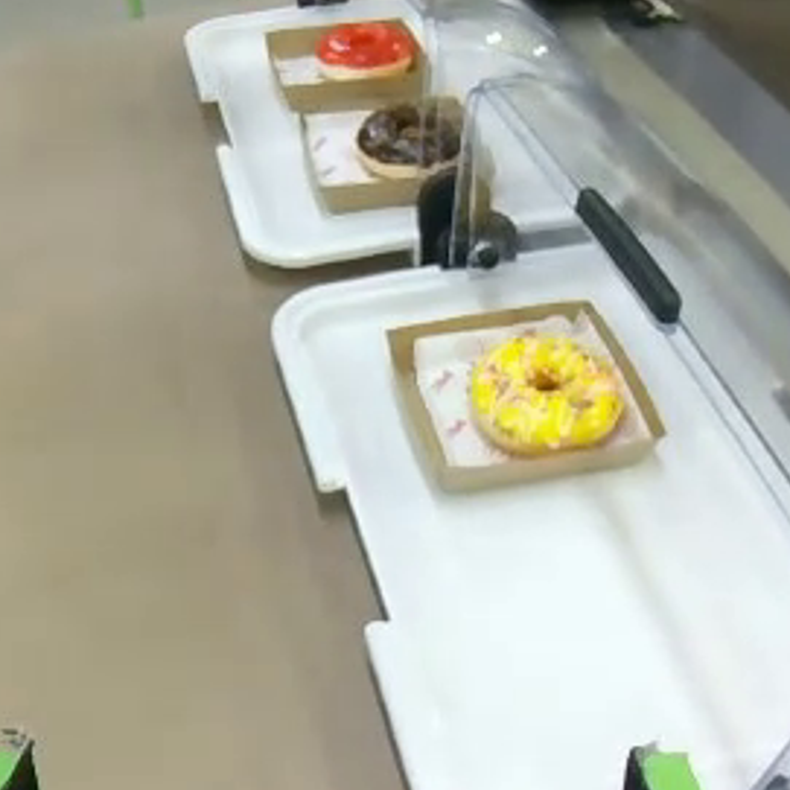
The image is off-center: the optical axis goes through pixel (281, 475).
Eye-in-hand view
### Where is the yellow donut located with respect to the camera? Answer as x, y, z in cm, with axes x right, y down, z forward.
[15.6, -4.8, 62.1]

